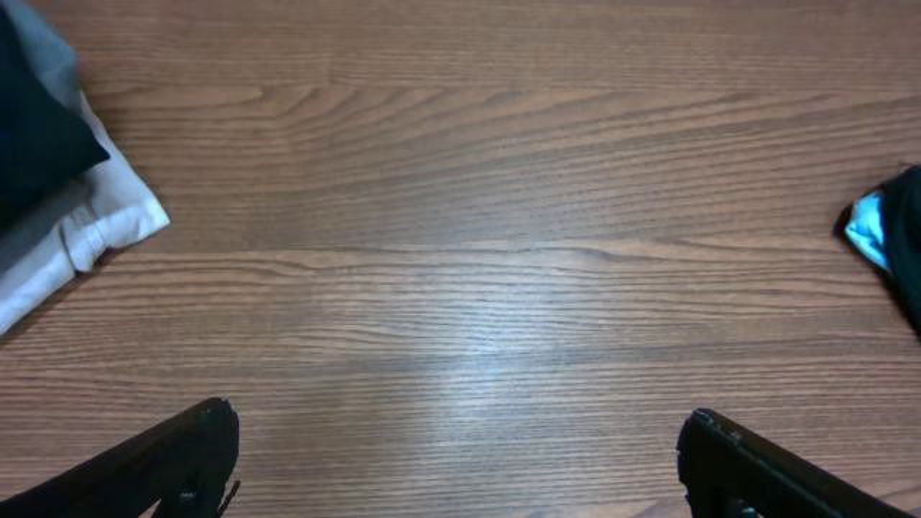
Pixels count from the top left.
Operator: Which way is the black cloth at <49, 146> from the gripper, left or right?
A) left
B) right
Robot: A
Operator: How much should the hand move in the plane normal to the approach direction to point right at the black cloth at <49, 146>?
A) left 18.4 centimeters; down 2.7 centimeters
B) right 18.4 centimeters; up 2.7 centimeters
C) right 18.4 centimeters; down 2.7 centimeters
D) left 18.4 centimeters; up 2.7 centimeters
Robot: D
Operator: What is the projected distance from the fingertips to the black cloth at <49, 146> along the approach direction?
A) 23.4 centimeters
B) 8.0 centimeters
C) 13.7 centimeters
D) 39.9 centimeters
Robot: C
